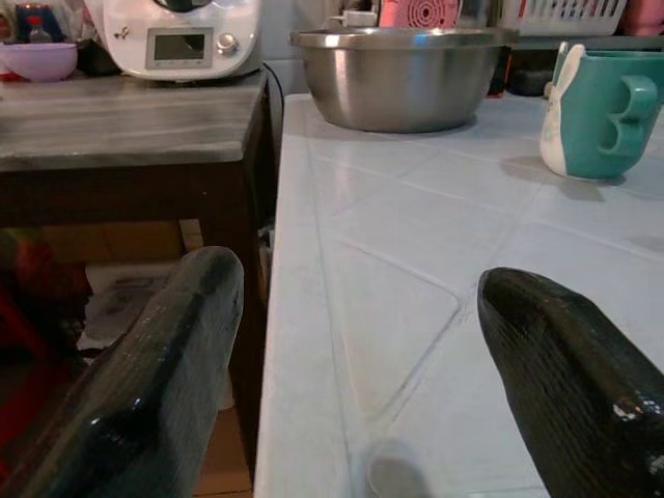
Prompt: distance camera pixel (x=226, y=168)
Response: 0.475 m

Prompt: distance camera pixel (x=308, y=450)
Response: 0.135 m

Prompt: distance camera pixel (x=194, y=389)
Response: 0.069 m

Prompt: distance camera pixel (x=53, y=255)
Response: 1.033 m

